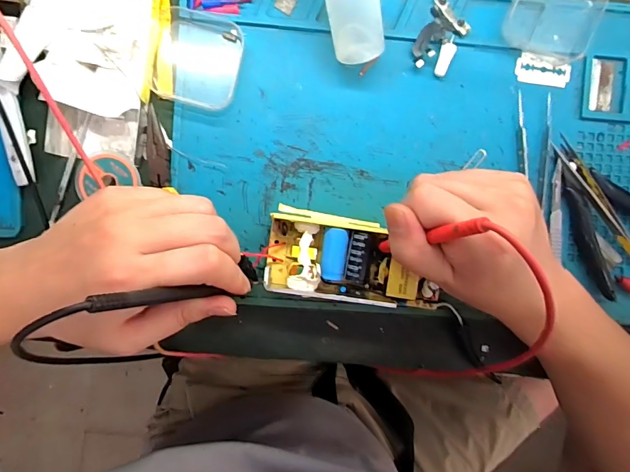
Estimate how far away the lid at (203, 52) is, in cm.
29.7
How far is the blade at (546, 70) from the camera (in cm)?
31.1
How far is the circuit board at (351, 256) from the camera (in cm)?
29.6
